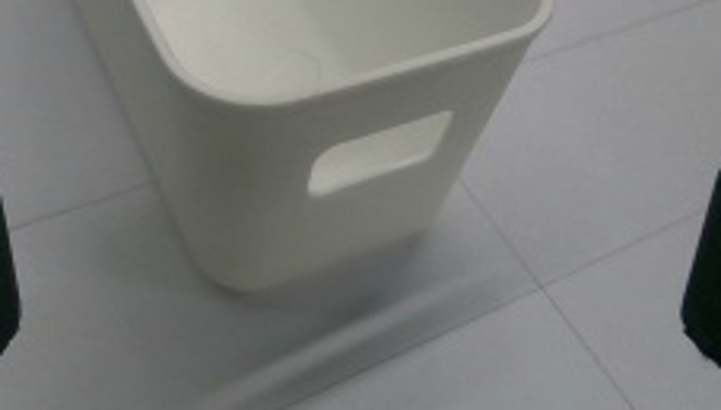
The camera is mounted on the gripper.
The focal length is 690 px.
Out of the bin near (300, 42) and the spot at (134, 112), which one is the farther away?
That would be the bin near (300, 42).

How far is the spot at (134, 112) away from the bin near (300, 42), in m?
About 0.086 m apart.

Say how far the spot at (201, 316) is from the spot at (709, 179). In m, please.
Best guess: 0.200 m.

what depth is the spot at (182, 405) at
In m, please.
The camera is 0.193 m from the spot at (182, 405).

